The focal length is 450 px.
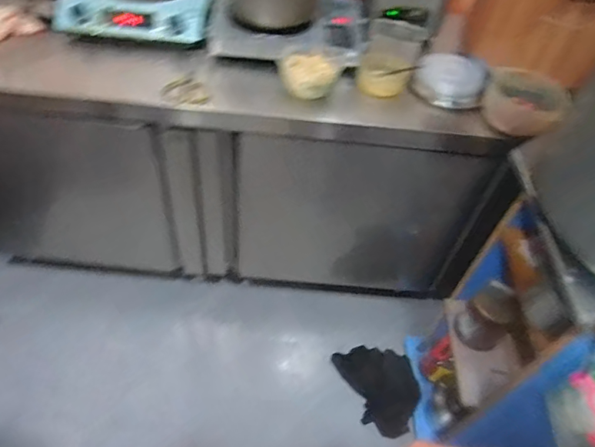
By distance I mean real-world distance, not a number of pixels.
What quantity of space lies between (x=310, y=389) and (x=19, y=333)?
97.9cm

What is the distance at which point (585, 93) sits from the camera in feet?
2.729

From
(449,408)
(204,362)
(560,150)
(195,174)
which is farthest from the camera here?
(204,362)

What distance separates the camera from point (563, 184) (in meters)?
0.902

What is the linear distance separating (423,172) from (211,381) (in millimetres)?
947

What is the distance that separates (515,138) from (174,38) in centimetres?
84.4

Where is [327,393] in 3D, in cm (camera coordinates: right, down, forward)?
(9.5, 56.1, 144.4)

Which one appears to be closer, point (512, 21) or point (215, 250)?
point (512, 21)

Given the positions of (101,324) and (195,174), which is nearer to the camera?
(195,174)

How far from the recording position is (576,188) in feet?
2.917

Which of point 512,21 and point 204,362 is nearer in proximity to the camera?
point 512,21

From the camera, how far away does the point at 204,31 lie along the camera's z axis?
1157 mm

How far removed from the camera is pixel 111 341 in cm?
149.2

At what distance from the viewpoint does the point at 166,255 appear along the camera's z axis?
63.73 inches

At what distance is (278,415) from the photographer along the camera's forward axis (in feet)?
4.667

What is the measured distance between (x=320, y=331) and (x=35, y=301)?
3.204 ft

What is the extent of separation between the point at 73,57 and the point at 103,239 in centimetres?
63.3

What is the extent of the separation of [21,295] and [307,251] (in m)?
0.975

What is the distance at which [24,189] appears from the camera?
1442 millimetres

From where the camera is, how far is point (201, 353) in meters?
1.483

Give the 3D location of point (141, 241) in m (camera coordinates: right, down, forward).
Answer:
(-0.564, 0.068, 1.610)

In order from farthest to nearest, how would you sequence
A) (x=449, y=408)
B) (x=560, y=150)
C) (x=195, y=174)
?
(x=449, y=408), (x=195, y=174), (x=560, y=150)

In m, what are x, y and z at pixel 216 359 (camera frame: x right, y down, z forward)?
(-0.274, 0.460, 1.478)
